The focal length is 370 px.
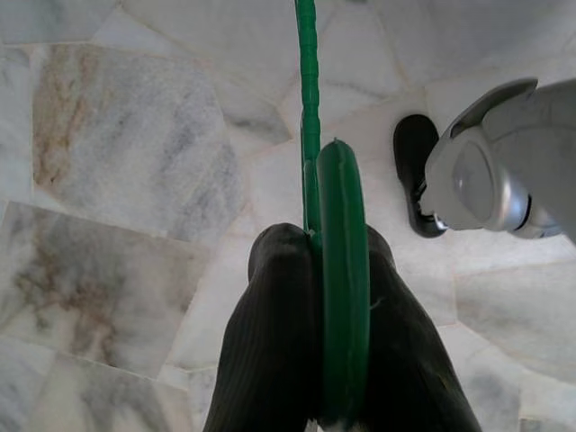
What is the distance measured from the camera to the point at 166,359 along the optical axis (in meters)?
0.755

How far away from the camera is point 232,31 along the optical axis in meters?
0.595

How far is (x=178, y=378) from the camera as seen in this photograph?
0.759m

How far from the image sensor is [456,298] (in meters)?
0.627

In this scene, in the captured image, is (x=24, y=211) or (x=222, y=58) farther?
(x=24, y=211)

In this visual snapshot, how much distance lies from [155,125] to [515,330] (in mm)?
728

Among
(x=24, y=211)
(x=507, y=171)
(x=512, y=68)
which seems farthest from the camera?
(x=24, y=211)

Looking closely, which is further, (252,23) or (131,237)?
(131,237)

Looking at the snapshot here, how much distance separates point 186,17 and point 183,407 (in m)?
0.764

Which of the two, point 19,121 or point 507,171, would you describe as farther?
point 19,121

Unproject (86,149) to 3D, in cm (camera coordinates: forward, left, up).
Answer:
(68.7, 38.9, 12.3)

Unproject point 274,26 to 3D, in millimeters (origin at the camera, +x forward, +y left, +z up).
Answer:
(582, 26, 303)

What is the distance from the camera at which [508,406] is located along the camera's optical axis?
25.03 inches

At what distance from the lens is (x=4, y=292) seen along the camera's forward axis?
2.614 feet

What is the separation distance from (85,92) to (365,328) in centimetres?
75.9

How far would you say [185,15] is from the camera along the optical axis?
0.602 meters

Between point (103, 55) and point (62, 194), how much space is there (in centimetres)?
28.3

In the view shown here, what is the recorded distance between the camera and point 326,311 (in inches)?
2.33

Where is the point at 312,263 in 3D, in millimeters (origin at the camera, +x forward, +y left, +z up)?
(70, -4, -9)

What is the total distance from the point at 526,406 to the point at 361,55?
0.661 meters

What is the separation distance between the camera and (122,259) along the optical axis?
72.5 cm

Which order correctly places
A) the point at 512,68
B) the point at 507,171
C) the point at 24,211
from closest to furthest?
the point at 507,171, the point at 512,68, the point at 24,211

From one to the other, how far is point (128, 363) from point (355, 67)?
0.742 metres
